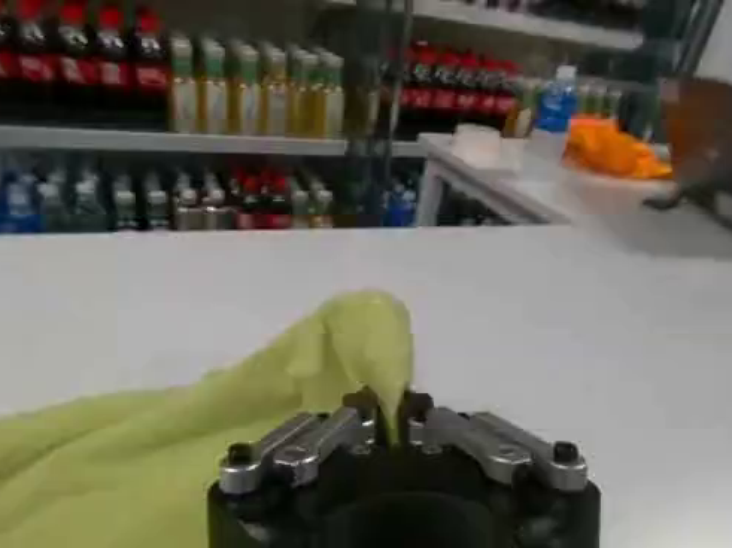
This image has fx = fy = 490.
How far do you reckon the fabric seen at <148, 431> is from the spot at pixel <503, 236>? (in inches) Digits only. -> 20.1
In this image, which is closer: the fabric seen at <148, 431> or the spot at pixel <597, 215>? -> fabric seen at <148, 431>
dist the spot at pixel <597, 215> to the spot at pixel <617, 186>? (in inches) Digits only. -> 9.9
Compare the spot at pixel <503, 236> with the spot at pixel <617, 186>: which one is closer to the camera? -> spot at pixel <503, 236>
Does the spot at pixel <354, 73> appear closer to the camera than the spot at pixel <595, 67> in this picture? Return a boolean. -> True
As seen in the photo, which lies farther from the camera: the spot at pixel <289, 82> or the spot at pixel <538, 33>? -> spot at pixel <538, 33>
